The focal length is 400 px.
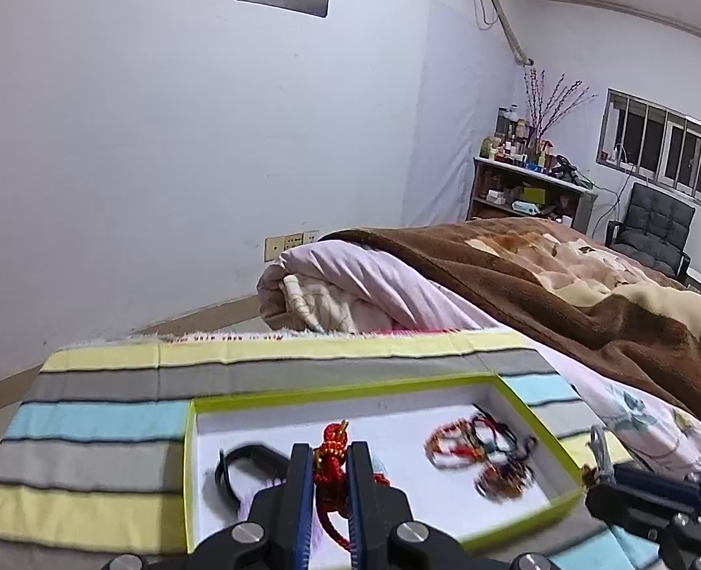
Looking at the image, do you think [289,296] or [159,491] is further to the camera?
[289,296]

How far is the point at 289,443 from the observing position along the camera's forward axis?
289mm

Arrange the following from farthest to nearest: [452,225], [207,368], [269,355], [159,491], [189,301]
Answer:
1. [189,301]
2. [452,225]
3. [269,355]
4. [207,368]
5. [159,491]

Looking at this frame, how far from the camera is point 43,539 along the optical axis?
0.159m

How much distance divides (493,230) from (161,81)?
3.445 ft

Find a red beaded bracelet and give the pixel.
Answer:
(331, 457)

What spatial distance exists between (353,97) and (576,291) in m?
1.179

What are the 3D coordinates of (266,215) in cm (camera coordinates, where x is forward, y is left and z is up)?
(142.8, 30.4, 26.1)

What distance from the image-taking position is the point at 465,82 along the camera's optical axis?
79.29 inches

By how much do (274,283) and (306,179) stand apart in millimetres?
840

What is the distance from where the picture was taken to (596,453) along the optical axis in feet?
0.498

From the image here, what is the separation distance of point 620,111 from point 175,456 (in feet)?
9.541

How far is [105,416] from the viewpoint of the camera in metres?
0.279

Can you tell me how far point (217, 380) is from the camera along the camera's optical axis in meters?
0.351

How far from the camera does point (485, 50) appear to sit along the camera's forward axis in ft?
6.713

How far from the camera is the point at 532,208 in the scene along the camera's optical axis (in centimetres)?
223.7

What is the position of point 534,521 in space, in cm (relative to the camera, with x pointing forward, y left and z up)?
(21.9, -13.2, -15.7)

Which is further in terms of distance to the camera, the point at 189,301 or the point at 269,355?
the point at 189,301
